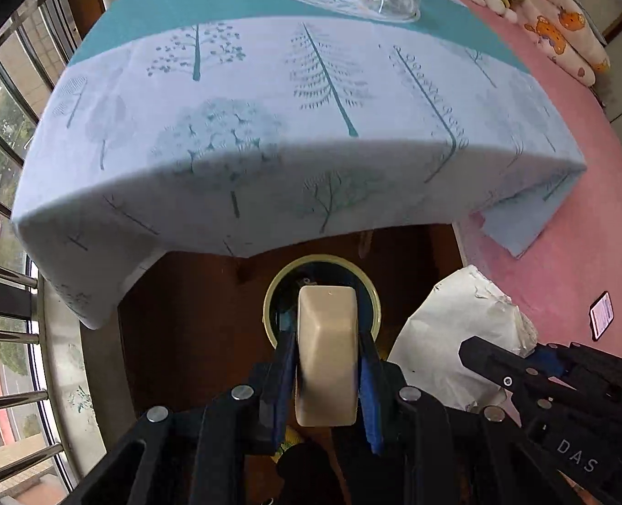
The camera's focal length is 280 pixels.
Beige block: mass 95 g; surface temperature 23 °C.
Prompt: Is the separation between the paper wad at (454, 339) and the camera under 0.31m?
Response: Yep.

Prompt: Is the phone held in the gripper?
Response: No, it isn't.

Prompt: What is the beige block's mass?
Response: The beige block's mass is 95 g.

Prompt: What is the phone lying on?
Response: The pink surface.

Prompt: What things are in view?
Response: A tree-print cloth, a bin, a beige block, a crumpled white item, a phone, window bars and grippers.

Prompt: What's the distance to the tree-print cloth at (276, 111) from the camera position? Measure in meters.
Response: 0.170

